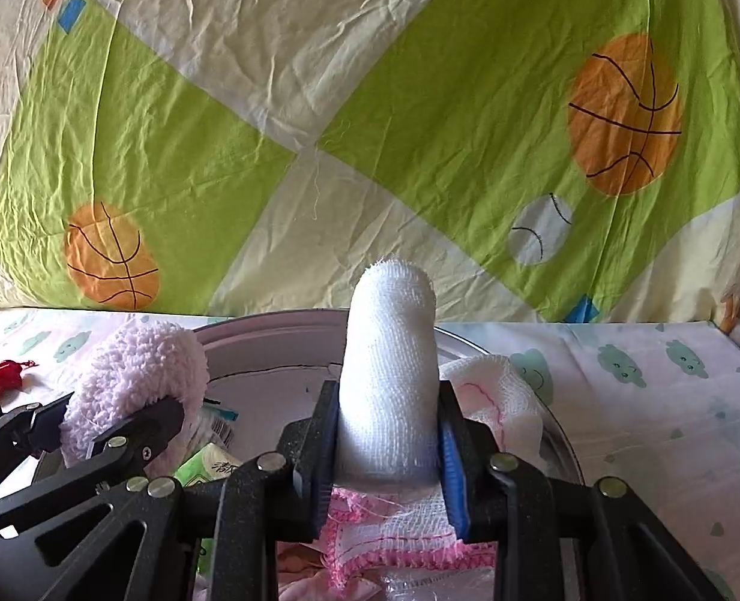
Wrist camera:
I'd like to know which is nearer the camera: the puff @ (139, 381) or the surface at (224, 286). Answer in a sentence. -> Looking at the puff @ (139, 381) and the surface at (224, 286), what sits nearer the lens is the puff @ (139, 381).
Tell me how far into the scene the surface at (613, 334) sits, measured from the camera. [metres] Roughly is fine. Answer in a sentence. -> Looking through the camera, the surface at (613, 334) is about 0.32 m away.
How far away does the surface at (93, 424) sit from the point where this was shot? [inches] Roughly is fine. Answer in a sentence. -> From the lens, the surface at (93, 424) is about 4 in away.
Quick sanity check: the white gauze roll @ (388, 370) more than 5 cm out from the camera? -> yep
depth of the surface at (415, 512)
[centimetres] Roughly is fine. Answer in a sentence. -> The estimated depth of the surface at (415, 512) from the camera is 12 cm.
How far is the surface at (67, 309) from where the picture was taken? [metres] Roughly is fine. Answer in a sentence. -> Seen from the camera, the surface at (67, 309) lies at a depth of 0.40 m.
